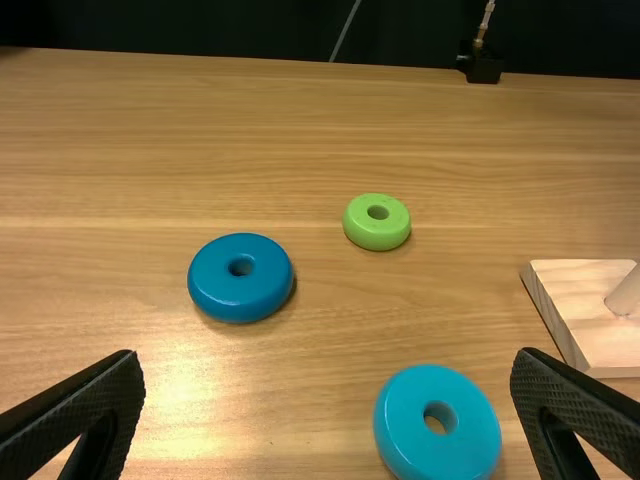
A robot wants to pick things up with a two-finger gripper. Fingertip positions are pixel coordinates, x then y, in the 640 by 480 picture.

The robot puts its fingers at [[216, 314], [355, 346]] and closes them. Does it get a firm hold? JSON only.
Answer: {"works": false, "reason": "finger_hits_object"}

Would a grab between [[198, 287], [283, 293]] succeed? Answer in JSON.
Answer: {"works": false, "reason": "too_narrow"}

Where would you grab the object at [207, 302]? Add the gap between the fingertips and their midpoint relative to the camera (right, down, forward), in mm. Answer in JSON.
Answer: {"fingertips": [[172, 292], [306, 274]], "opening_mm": 87, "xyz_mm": [-54, 30, 258]}

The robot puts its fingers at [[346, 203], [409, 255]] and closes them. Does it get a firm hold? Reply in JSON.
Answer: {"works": true}

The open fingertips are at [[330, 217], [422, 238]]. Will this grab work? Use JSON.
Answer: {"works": true}

